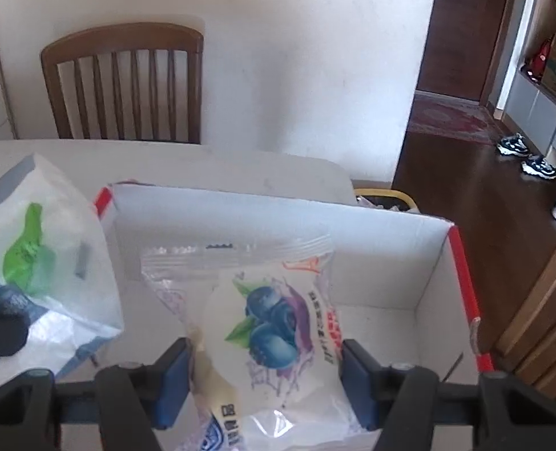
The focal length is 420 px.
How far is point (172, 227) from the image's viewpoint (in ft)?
1.10

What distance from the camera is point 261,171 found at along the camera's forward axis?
533 millimetres

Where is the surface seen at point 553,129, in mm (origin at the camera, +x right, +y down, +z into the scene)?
(1572, -571, 2023)

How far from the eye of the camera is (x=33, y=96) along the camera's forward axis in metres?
1.16

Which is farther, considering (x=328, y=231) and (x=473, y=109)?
(x=473, y=109)

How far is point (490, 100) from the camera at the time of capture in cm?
266.6

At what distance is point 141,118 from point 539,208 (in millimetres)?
1881

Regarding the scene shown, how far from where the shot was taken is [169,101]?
1.14 m

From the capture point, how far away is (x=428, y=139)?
7.550 feet

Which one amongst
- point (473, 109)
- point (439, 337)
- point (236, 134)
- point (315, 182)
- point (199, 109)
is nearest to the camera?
point (439, 337)

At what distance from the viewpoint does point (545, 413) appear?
67mm

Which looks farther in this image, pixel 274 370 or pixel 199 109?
pixel 199 109

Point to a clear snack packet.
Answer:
(262,326)

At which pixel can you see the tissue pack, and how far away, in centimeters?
(33, 252), 13.0 centimeters

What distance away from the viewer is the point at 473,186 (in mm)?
1972

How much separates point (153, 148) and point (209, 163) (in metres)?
0.09

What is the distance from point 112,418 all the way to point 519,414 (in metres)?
0.08

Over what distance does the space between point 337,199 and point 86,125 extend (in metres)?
0.92

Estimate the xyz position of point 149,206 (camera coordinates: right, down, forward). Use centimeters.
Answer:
(-10.1, -1.5, 32.5)
